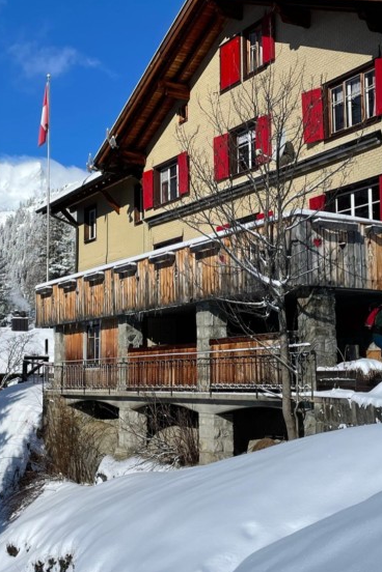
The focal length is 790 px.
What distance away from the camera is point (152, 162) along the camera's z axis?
27.7 meters

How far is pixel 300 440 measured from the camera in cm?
1127

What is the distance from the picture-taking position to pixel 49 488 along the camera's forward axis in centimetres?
2175

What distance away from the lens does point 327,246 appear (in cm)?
1632

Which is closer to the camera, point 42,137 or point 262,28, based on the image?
point 262,28

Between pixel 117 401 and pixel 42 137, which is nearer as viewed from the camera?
pixel 117 401

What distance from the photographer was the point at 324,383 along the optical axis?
14.9m

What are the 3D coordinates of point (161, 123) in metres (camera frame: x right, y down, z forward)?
(-1.02, -5.63, 27.33)

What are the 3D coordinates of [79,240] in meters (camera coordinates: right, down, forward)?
(-4.75, -1.93, 33.67)

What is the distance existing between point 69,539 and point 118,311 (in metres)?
10.5

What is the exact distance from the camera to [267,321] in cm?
2051

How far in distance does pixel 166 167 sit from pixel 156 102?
2233 mm

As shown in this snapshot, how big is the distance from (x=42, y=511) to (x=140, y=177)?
1404 cm

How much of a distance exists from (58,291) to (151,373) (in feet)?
23.7

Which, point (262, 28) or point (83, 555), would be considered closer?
point (83, 555)

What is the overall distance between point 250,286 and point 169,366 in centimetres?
464

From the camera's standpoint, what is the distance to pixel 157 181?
89.5 ft

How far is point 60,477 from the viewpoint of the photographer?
22.4 m

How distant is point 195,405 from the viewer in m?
19.2

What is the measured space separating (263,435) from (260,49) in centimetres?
1103

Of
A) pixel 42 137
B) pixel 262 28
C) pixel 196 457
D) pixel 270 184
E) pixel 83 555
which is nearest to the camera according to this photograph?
pixel 83 555

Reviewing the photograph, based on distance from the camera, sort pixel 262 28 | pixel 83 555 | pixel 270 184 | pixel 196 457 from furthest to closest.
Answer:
pixel 262 28 → pixel 196 457 → pixel 270 184 → pixel 83 555

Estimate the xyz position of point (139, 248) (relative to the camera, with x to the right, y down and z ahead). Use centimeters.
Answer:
(-187, -138, 2882)
